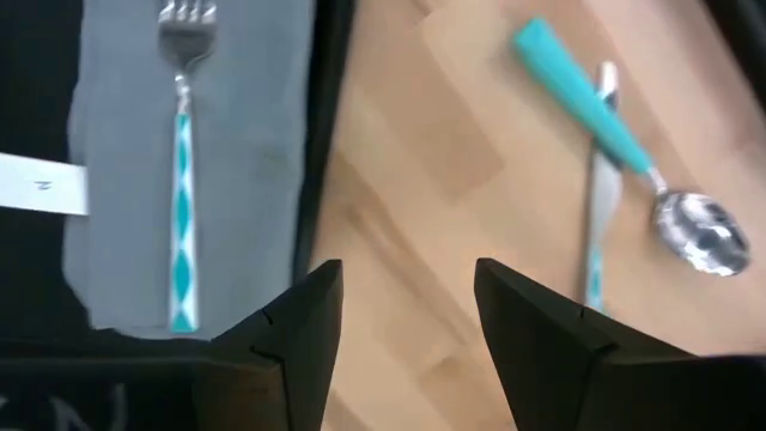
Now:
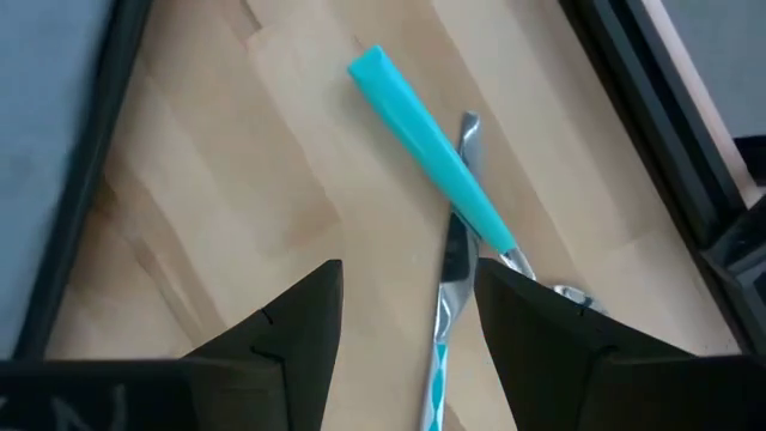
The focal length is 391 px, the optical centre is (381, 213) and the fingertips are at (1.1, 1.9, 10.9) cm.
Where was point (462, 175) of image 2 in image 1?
[601, 110]
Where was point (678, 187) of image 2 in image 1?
out of view
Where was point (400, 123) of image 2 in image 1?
[557, 77]
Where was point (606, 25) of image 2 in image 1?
out of view
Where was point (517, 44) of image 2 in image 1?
out of view
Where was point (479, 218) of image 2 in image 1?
[621, 145]
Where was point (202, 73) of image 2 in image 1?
[384, 60]
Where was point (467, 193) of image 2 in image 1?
[607, 125]
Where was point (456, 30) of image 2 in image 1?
out of view
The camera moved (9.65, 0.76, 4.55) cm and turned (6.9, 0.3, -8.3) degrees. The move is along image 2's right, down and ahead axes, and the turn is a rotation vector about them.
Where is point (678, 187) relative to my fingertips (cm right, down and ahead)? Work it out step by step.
In image 1: out of view, so can't triangulate
Depth by eye ≈ 18.7 cm
Right of the camera ≈ 14.4 cm
Down from the camera ≈ -1.3 cm
From the fingertips = (right, down, depth) - fingertips = (14.4, -1.3, 18.7) - (1.1, 1.9, 10.9) = (13.3, -3.2, 7.8) cm
Would closing now pinch that exact spot? no
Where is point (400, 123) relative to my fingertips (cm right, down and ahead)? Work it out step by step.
In image 1: (557, 77)
Lens distortion: small
Without the rotation = (557, 77) rotated by (-6.9, -0.3, 8.3) degrees = (563, 153)
Disparity in x = 563 - 400 = 163 px
Pixels from centre = 563 - 381 = 182 px
Depth = (focal length · move right - pixels from centre · move ahead) / disparity = (391 · 9.65 - 182 · 4.55) / 163 = (3773.15 - 828.1) / 163 = 2945.05 / 163 = 18.1 cm
Right of the camera = (x - centre x) · depth / focal length = (400 - 381) · 18.1 / 391 = 0.9 cm
Down from the camera = (y - centre y) · depth / focal length = (123 - 213) · 18.1 / 391 = -4.2 cm
From the fingertips = (right, down, depth) - fingertips = (0.9, -4.2, 18.1) - (1.1, 1.9, 10.9) = (-0.2, -6.1, 7.2) cm
Would closing now pinch that exact spot? no
